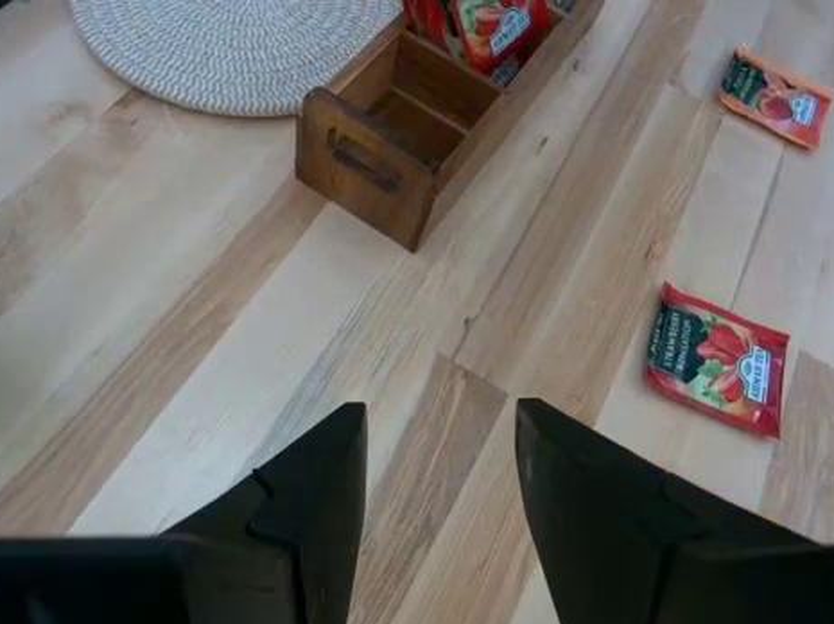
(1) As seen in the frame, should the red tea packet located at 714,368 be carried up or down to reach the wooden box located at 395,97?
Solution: up
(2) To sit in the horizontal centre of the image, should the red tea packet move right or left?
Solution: left
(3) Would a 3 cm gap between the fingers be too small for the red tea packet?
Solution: Yes.
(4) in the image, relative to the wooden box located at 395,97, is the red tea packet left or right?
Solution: right
